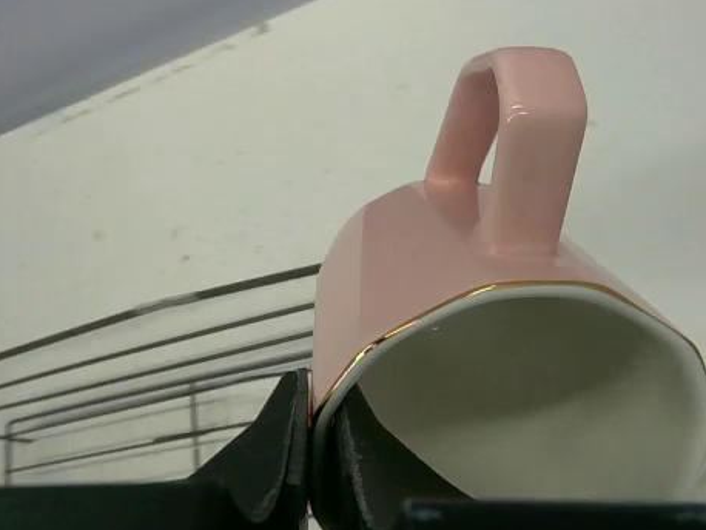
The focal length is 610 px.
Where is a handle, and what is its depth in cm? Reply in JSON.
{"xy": [520, 94], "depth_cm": 10.5}
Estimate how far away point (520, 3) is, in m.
0.425
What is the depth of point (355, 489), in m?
0.078
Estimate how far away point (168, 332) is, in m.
0.486
